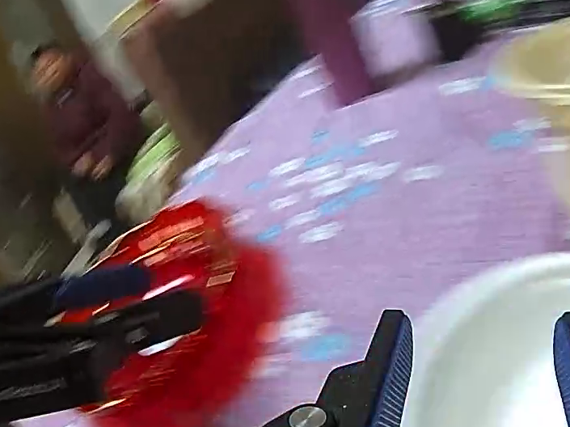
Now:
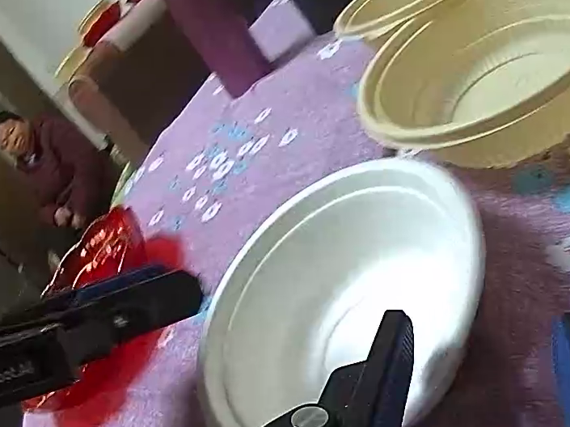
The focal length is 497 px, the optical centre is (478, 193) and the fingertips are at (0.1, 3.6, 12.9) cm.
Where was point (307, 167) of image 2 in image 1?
[457, 217]
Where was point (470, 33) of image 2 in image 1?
out of view
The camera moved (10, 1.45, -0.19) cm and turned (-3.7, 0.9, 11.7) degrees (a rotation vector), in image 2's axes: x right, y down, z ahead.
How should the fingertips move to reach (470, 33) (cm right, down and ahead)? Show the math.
Match in image 1: out of view, so can't triangulate
Depth by eye ≈ 29.8 cm
Right of the camera ≈ -0.5 cm
Down from the camera ≈ -10.0 cm
Offset = (right, down, depth) − fingertips = (-0.5, -10.0, 29.8) − (0.1, 3.6, 12.9) = (-0.6, -13.6, 16.9) cm
Between the fingers? no
